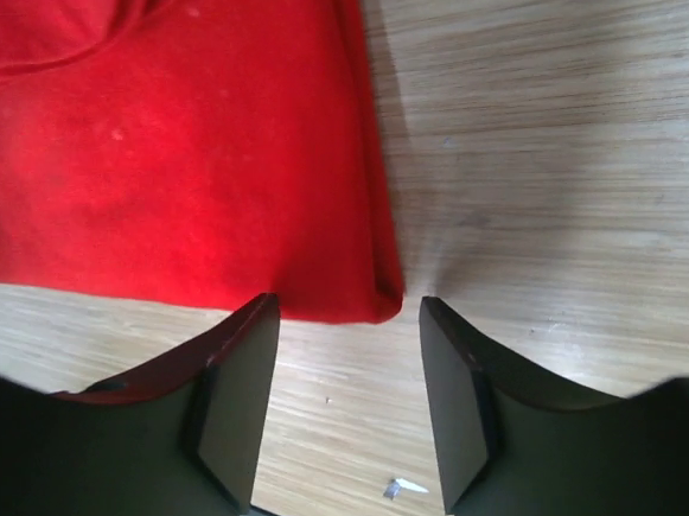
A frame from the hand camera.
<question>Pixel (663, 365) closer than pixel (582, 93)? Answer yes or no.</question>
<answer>no</answer>
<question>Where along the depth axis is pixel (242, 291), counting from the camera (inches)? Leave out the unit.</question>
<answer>6.4</answer>
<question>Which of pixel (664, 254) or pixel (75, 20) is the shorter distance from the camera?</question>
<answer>pixel (664, 254)</answer>
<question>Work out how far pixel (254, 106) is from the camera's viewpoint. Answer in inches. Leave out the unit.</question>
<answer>5.0</answer>
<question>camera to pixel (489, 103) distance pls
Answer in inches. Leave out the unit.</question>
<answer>4.4</answer>
